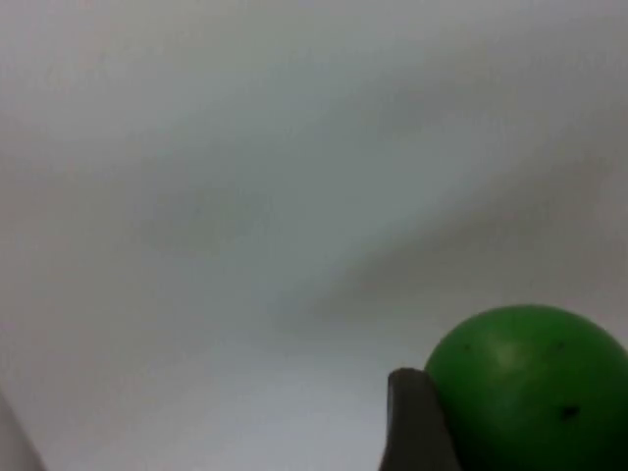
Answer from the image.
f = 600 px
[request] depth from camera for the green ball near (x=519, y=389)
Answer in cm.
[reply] That's 10 cm.
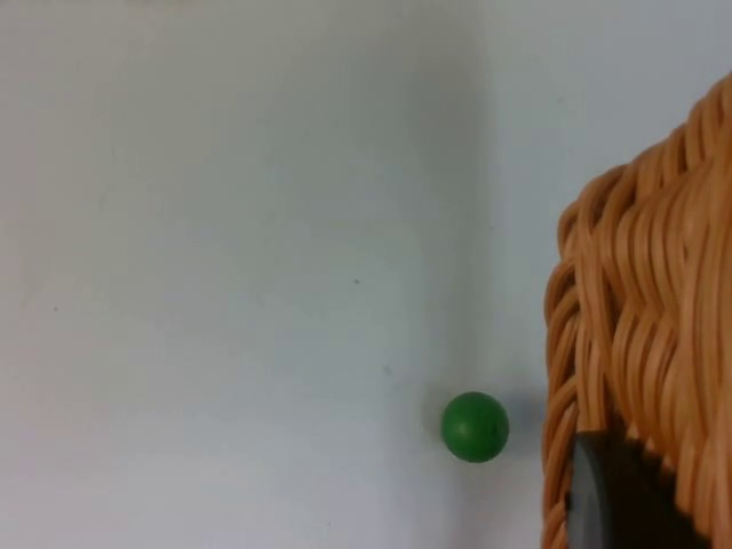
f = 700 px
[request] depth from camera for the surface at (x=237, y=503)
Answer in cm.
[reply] That's 40 cm.
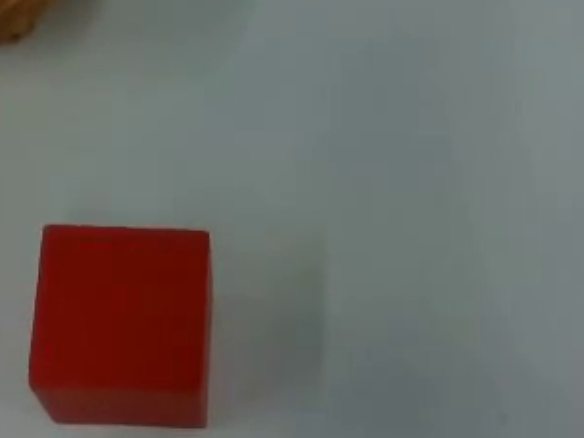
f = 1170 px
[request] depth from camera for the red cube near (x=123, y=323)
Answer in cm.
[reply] That's 32 cm.
